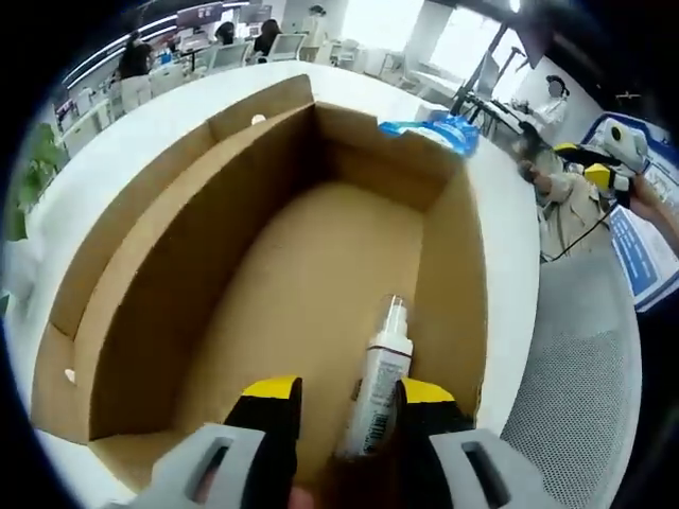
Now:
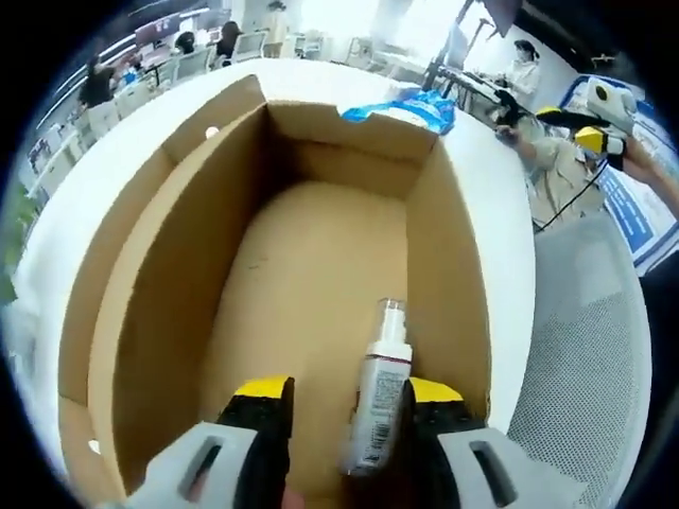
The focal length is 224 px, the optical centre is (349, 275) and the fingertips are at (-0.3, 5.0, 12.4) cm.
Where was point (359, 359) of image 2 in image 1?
[364, 351]
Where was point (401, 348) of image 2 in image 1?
[403, 342]
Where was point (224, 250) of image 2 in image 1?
[246, 233]
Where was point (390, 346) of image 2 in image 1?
[393, 339]
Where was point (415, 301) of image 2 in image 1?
[425, 301]
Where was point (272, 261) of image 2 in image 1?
[291, 250]
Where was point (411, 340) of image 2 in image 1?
[412, 337]
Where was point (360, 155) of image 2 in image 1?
[389, 165]
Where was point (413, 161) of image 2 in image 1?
[436, 178]
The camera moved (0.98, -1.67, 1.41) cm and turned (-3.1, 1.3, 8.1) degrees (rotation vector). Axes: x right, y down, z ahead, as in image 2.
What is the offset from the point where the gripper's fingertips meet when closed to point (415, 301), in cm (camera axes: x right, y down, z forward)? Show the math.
Same point in image 1: (425, 301)
Lens distortion: small
Without the rotation = (425, 301) rotated by (3.1, -1.3, -8.1) degrees = (421, 278)
Disparity in y = 278 − 301 = -23 px
Pixels from centre = 278 − 275 = 3 px
Depth = (focal length × move down − pixels from centre × move ahead) ÷ disparity = (224 × (-1.67) − 3 × 1.41) ÷ (-23) = (-374.08 − 4.23) ÷ (-23) = -378.31 ÷ (-23) = 16.4 cm
Right of the camera ≈ 5.0 cm
Down from the camera ≈ 2.0 cm
Offset = (right, down, depth) − fingertips = (5.0, 2.0, 16.4) − (-0.3, 5.0, 12.4) = (5.3, -3.0, 4.0) cm
Between the fingers? no
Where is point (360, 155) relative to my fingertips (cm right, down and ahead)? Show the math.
Same point in image 1: (389, 165)
Lens distortion: small
Without the rotation = (389, 165) rotated by (3.1, -1.3, -8.1) degrees = (368, 146)
Disparity in y = 146 − 155 = -9 px, too small to triangulate
Depth by eye ≈ 18.3 cm
Right of the camera ≈ 1.0 cm
Down from the camera ≈ -10.9 cm
Offset = (right, down, depth) − fingertips = (1.0, -10.9, 18.3) − (-0.3, 5.0, 12.4) = (1.3, -15.9, 5.9) cm
Between the fingers? no
